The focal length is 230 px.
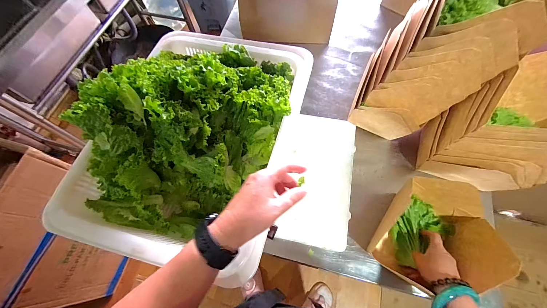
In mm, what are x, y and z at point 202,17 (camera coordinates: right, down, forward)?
(-533, -1021, 1737)

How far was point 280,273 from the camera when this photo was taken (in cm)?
113.5

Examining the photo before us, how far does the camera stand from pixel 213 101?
391mm

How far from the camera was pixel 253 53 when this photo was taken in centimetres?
51.6

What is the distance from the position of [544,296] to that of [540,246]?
0.230 m

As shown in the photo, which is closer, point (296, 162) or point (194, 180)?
point (194, 180)

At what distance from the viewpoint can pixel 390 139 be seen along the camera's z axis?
23.32 inches

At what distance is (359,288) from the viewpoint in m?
1.160

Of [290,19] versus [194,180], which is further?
[290,19]

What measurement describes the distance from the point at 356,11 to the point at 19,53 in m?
1.148

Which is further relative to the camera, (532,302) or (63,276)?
(532,302)

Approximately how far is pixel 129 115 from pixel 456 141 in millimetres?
580

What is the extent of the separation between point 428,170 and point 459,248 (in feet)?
0.586

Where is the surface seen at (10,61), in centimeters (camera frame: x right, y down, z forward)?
(-84.9, -29.9, 74.7)

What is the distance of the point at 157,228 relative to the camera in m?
0.412

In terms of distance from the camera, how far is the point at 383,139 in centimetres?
59.8

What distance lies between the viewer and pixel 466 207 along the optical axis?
452mm

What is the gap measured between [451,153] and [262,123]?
371 mm

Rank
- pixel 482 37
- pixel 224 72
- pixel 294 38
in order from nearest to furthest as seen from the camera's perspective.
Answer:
pixel 482 37
pixel 224 72
pixel 294 38

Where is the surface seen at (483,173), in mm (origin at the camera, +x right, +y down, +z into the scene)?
(435, 40, 480)

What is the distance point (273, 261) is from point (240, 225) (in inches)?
40.12

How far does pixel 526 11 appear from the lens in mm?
269

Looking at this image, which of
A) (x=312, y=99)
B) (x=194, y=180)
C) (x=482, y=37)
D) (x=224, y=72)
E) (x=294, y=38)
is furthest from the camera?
(x=294, y=38)
